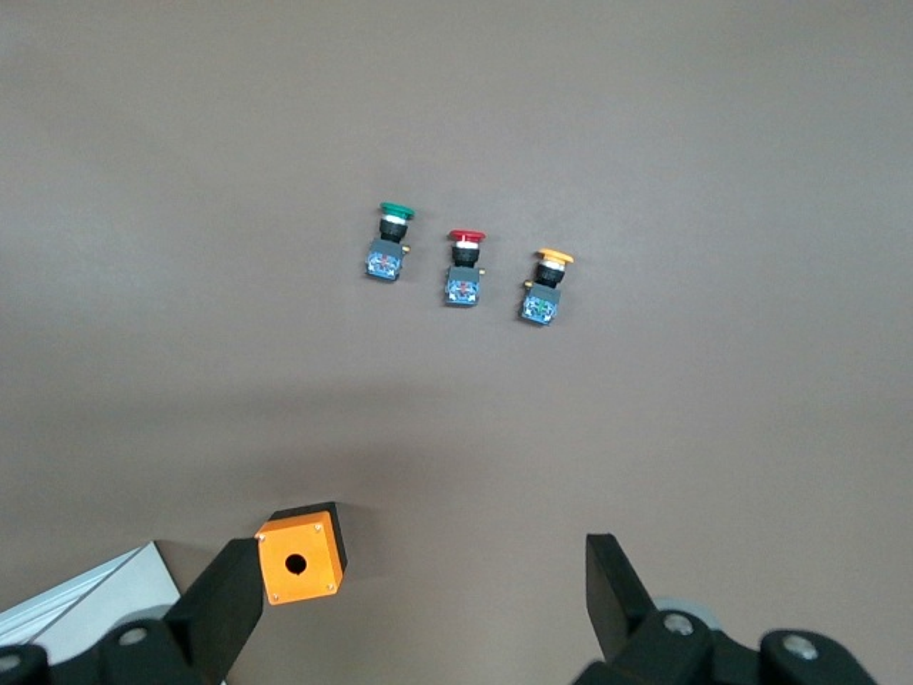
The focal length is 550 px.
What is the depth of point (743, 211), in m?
0.601
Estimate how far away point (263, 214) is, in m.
0.596
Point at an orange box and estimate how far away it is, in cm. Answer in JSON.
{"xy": [303, 552], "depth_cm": 56.1}
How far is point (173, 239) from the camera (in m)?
0.597
